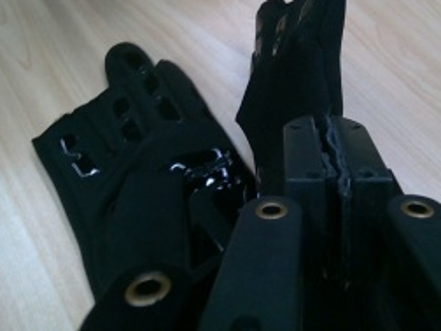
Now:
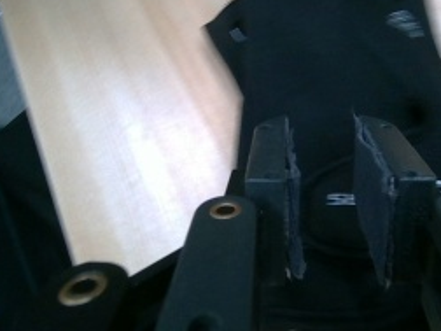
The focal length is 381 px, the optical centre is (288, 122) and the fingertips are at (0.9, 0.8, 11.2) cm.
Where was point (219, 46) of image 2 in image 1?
[45, 162]
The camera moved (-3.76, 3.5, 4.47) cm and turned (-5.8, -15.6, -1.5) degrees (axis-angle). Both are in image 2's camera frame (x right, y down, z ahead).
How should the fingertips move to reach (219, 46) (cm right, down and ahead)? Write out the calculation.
In image 1: (45, 162)
Lens distortion: small
Corrected for the turn = (45, 162) rotated by (5.8, 15.6, 1.5) degrees = (172, 116)
Parallax in y = 116 - 46 = 70 px
Pixels from centre = 116 - 122 = -6 px
Depth = (focal length · move down - pixels from centre · move ahead) / parallax = (381 · 3.5 - (-6) · 4.47) / 70 = (1333.5 - (-26.82)) / 70 = 1360.32 / 70 = 19.4 cm
Right of the camera = (x - centre x) · depth / focal length = (219 - 288) · 19.4 / 381 = -3.5 cm
Down from the camera = (y - centre y) · depth / focal length = (46 - 122) · 19.4 / 381 = -3.9 cm
From the fingertips = (right, down, depth) - fingertips = (-3.5, -3.9, 19.4) - (0.9, 0.8, 11.2) = (-4.4, -4.7, 8.2) cm
If I closed now, would that point be between the fingertips? no
